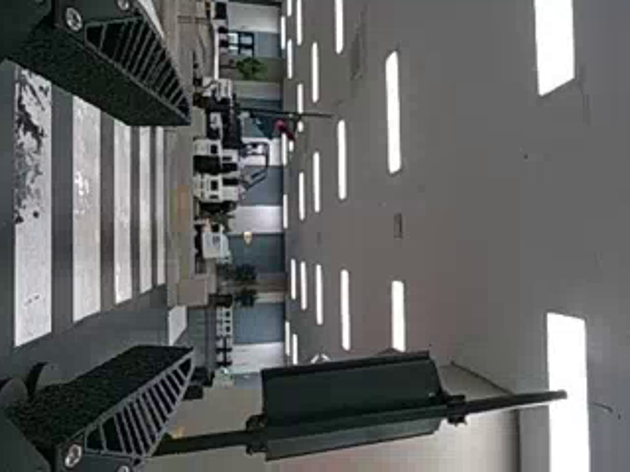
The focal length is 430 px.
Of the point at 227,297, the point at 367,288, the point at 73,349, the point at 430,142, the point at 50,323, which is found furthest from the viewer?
the point at 227,297

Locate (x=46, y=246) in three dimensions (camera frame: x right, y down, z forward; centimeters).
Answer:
(-153.9, 6.2, 257.7)

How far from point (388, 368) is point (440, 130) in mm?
2346

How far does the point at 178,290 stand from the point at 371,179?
342.9 centimetres

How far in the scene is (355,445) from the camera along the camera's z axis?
1716mm

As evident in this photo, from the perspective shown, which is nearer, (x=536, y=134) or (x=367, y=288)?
(x=536, y=134)

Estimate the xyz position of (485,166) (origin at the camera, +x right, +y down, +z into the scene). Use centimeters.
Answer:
(113.7, -46.8, 276.5)

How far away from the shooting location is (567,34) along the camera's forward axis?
200.1 centimetres

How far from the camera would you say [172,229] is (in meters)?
6.82

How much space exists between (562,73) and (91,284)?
133.28 inches

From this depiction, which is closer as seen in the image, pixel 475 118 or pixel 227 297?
pixel 475 118

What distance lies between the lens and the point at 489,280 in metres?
2.73

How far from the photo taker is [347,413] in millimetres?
1636

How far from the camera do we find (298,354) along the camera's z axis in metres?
12.19

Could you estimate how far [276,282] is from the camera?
50.876ft

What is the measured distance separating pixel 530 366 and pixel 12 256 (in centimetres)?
278.4

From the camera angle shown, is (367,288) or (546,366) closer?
(546,366)

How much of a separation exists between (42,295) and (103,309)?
3.607 ft

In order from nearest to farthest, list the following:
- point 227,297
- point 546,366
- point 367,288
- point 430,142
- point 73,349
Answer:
1. point 546,366
2. point 73,349
3. point 430,142
4. point 367,288
5. point 227,297

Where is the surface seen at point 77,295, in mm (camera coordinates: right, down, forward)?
(-1620, 412, 3061)

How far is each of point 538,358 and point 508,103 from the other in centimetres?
150.5

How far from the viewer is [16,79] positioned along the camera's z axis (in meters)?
2.28

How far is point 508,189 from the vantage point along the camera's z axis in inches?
98.43
